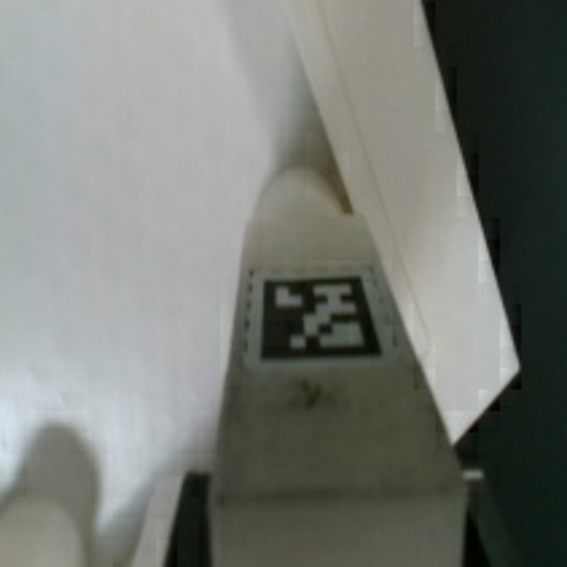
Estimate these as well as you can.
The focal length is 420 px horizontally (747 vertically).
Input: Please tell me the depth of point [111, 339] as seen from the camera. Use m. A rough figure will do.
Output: Roughly 0.14m from the viewpoint.
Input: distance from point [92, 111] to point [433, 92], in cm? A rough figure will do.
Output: About 10cm.
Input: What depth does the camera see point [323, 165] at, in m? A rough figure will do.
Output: Maybe 0.13m.
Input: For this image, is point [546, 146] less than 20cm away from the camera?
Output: yes
